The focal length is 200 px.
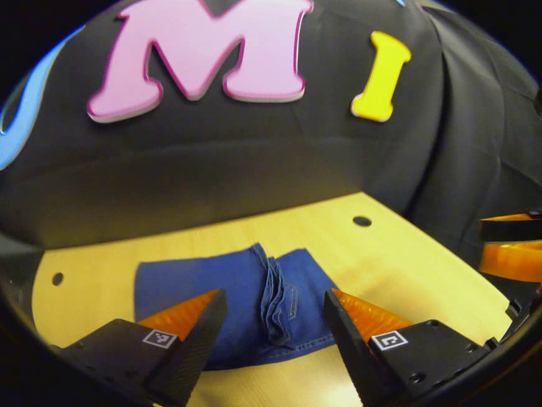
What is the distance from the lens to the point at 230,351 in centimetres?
21.1

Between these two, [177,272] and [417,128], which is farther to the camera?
[417,128]

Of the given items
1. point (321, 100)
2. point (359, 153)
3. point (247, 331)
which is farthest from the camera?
point (359, 153)

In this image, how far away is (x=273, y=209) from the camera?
1.667 ft

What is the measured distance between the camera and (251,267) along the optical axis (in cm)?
36.9

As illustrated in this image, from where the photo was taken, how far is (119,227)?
0.355 meters

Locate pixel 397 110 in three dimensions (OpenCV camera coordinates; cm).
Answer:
(36.1, -30.4, 42.7)

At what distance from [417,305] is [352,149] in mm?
443

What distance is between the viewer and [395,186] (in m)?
0.646

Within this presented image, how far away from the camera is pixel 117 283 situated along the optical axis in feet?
0.988

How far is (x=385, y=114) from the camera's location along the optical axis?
0.426 metres

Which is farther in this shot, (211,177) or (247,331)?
(211,177)

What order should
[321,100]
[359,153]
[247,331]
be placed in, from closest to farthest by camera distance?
[247,331] → [321,100] → [359,153]

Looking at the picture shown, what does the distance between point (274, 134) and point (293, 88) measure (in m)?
0.107

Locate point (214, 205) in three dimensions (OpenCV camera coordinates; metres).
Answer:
(-0.124, 0.006, 0.426)

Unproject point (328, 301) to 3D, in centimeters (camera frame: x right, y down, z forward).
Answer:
(4.2, 8.2, 12.7)

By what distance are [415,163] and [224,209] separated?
69.0cm

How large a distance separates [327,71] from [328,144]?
19.2 cm

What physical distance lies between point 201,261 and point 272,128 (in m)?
0.328

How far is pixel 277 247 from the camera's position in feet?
1.406

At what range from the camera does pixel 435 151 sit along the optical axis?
556 millimetres

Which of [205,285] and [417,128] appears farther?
[417,128]

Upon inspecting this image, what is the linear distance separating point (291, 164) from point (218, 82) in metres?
0.250
